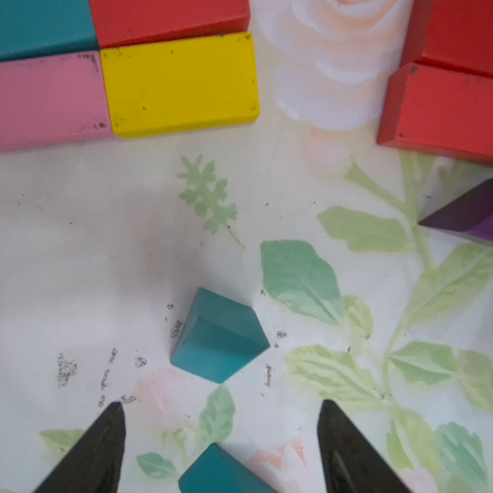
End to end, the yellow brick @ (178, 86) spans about 6 cm.
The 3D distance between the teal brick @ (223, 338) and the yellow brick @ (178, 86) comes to 10 cm.
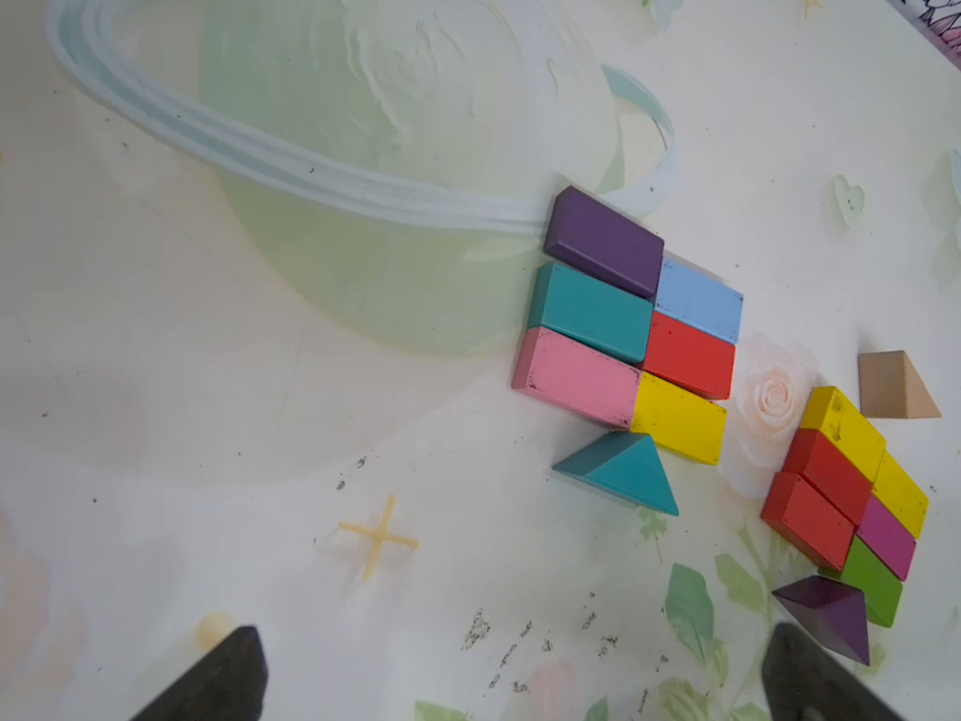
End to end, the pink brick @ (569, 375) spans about 6 cm.
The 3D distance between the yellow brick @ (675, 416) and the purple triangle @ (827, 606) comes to 14 cm.
